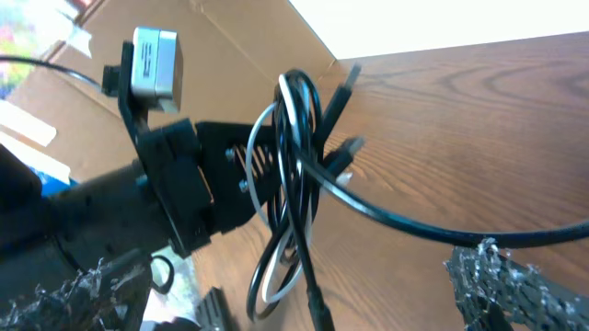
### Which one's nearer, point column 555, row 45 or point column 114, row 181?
Point column 114, row 181

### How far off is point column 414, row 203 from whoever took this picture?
18.2 inches

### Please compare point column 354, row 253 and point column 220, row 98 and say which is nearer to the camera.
Point column 354, row 253

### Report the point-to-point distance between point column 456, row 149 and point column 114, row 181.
18.6 inches

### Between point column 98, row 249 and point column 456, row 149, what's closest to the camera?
Point column 98, row 249

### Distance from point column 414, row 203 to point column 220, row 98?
26.5 inches

